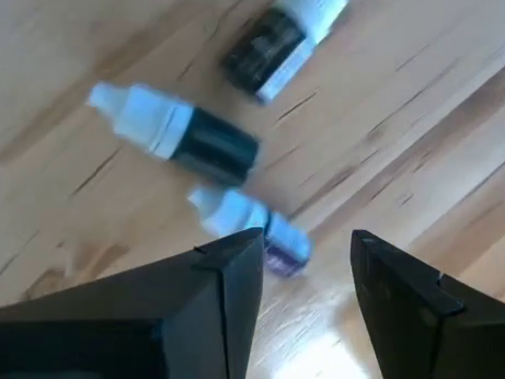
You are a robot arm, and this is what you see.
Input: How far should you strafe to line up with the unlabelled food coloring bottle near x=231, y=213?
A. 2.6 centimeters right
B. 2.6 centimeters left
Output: B
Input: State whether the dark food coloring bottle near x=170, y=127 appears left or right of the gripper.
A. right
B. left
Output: B
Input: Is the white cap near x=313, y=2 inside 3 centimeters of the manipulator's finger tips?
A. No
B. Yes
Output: A
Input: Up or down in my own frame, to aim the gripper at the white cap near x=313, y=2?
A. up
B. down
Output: A
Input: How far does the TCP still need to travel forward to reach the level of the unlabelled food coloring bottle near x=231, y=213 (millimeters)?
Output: 8 millimeters.
